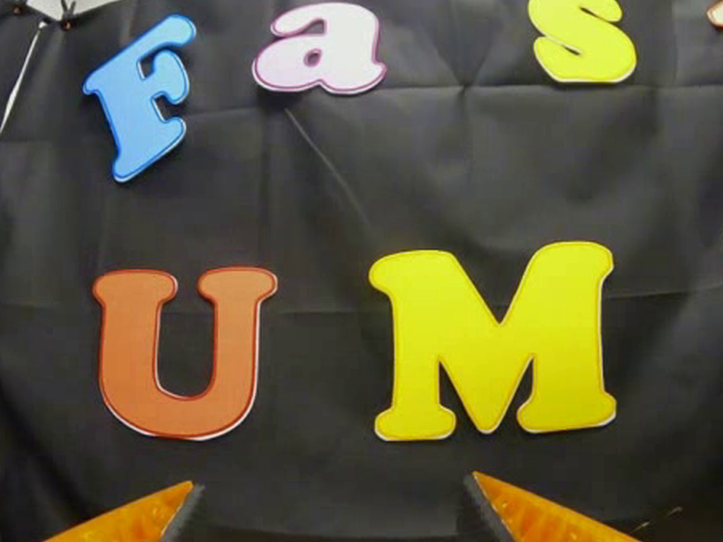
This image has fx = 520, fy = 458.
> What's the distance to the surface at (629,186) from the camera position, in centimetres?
67.1 centimetres
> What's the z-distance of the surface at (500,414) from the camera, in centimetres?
63.4 centimetres
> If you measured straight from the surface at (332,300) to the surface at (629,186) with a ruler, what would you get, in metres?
0.475 metres
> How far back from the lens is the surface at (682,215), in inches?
25.4 inches
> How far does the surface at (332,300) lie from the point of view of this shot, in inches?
27.2 inches
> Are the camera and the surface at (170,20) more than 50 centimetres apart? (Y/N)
Y
